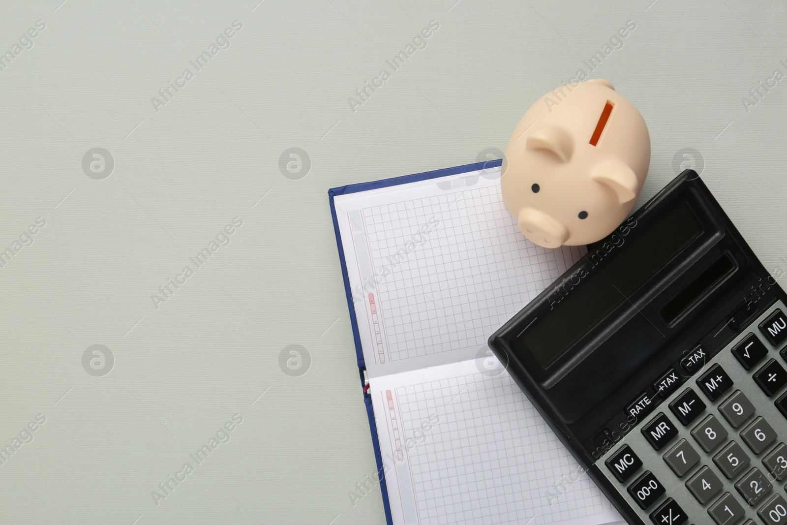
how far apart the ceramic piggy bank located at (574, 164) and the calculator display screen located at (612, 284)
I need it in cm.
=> Approximately 7.8 cm.
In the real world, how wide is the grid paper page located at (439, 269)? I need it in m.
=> roughly 0.109 m
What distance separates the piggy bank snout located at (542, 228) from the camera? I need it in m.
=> I'd say 0.355 m.
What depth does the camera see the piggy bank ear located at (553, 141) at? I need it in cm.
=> It's about 33.3 cm away.
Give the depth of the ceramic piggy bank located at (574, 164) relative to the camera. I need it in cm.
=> Approximately 34.4 cm.
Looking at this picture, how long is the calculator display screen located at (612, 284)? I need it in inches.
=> I'd guess 4.6 in.
